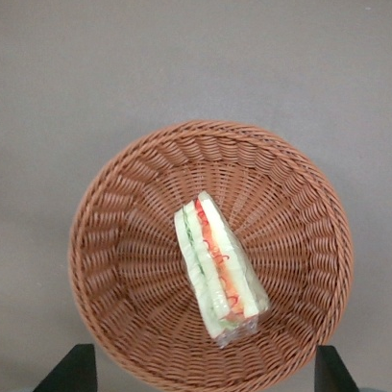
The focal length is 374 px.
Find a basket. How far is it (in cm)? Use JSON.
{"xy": [138, 314], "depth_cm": 43.4}
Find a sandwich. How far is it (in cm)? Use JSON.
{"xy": [220, 270], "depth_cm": 33.7}
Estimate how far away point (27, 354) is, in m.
0.45
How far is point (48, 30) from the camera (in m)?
0.40
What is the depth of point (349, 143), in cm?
42.1
